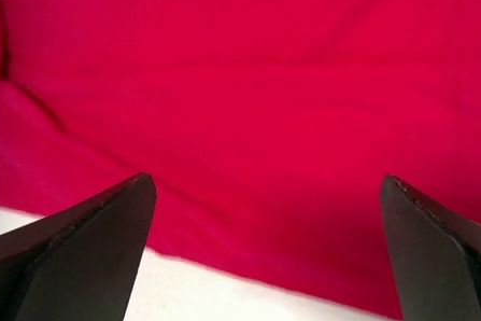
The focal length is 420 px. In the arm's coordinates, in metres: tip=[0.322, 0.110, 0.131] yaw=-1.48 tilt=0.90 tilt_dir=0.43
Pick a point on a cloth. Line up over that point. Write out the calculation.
Cloth: at (266, 41)
Going straight down, the gripper lands at: (349, 155)
Offset right in the picture ≈ -0.056 m
Offset up in the picture ≈ 0.072 m
Picture right, in the arm's axes = (cos(yaw), sin(yaw)) = (cos(-1.48), sin(-1.48)) = (0.091, -0.996)
Picture up, in the arm's axes = (-sin(yaw), cos(yaw)) = (0.996, 0.091)
Move = offset right × picture right + offset up × picture up = -0.056 × (0.091, -0.996) + 0.072 × (0.996, 0.091) = (0.067, 0.062) m
Goal = tip + move = (0.322, 0.110) + (0.067, 0.062) = (0.389, 0.172) m
Distance to move = √(0.067² + 0.062²) = 0.091 m
Lined up before moving (within 0.02 m)? 0.091 ≥ 0.02, so no
